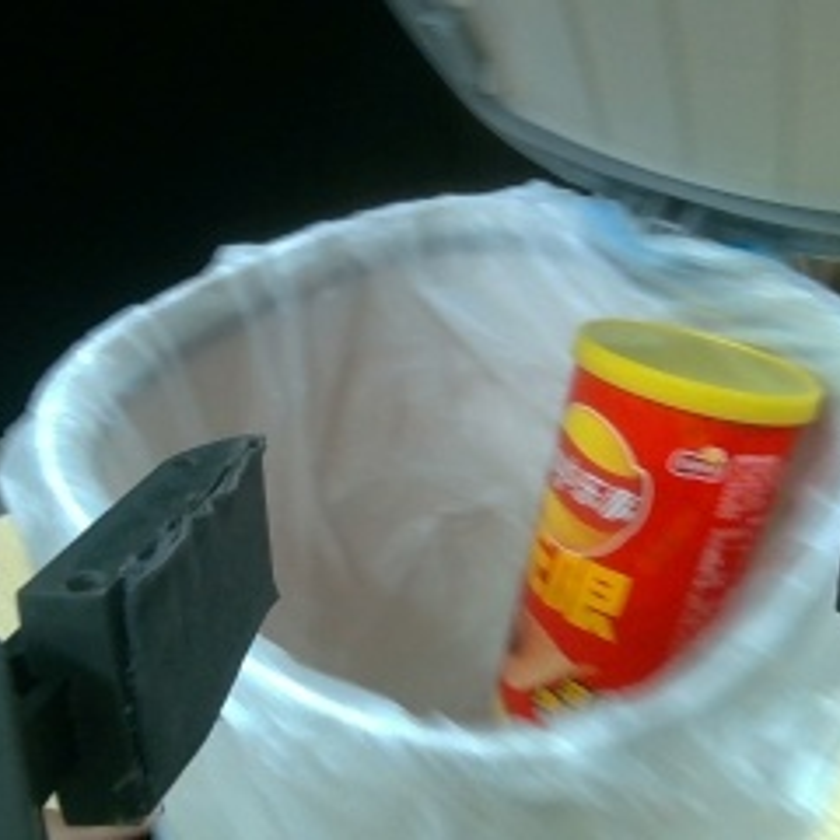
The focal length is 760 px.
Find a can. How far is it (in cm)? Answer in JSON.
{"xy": [691, 407], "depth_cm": 20.2}
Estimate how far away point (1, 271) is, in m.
1.044
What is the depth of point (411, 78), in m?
1.280
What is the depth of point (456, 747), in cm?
11.8
